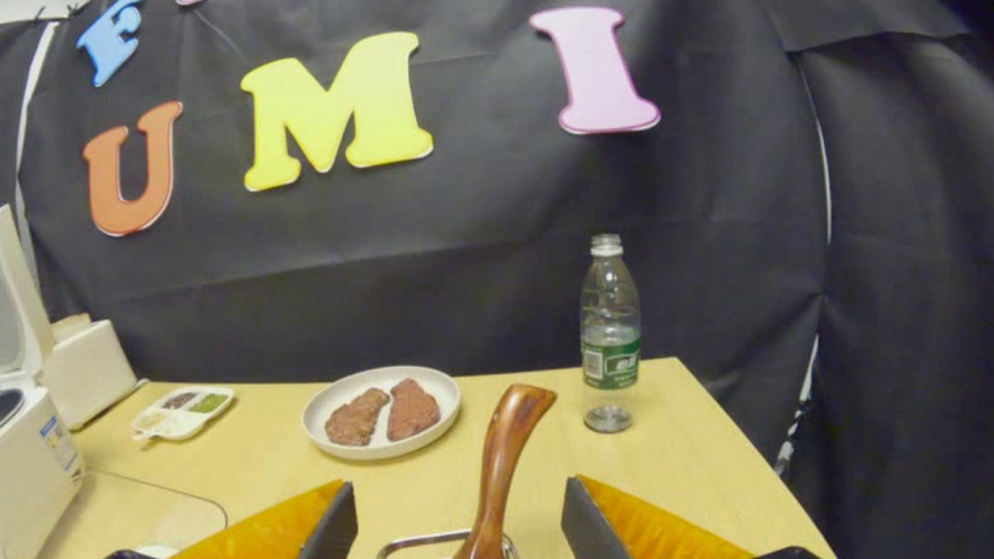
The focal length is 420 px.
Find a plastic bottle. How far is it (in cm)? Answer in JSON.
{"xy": [607, 287], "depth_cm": 39.2}
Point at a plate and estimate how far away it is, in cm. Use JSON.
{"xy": [381, 378], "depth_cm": 59.6}
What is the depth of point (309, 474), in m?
0.420
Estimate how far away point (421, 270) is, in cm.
71.9
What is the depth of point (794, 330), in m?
0.654
